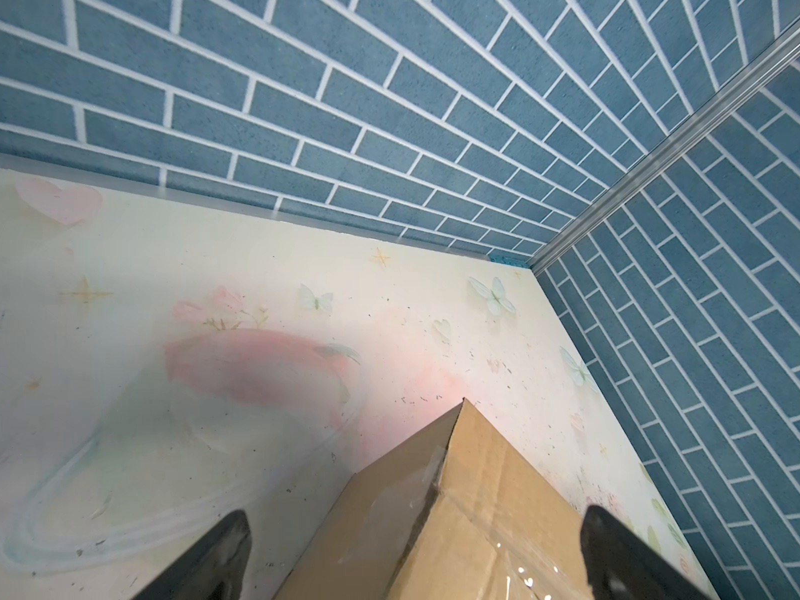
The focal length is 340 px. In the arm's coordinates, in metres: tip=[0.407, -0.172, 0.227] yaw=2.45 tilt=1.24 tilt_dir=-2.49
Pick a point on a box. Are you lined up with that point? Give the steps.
Box: pixel (447, 523)
Going straight down, the gripper lands at: (233, 594)
Offset right in the image ≈ 0.049 m
Offset up in the image ≈ 0.013 m
Image right, in the arm's axes = (cos(yaw), sin(yaw)) = (cos(2.45), sin(2.45)) = (-0.770, 0.638)
Image up, in the arm's axes = (-sin(yaw), cos(yaw)) = (-0.638, -0.770)
Move = offset right · image right + offset up · image up = 0.049 · (-0.770, 0.638) + 0.013 · (-0.638, -0.770) = (-0.046, 0.021) m
Target = tip + move = (0.407, -0.172) + (-0.046, 0.021) = (0.361, -0.151) m
Distance to move = √((-0.046)² + 0.021²) = 0.051 m
Lined up (within 0.02 m)? 0.051 ≥ 0.02, so no
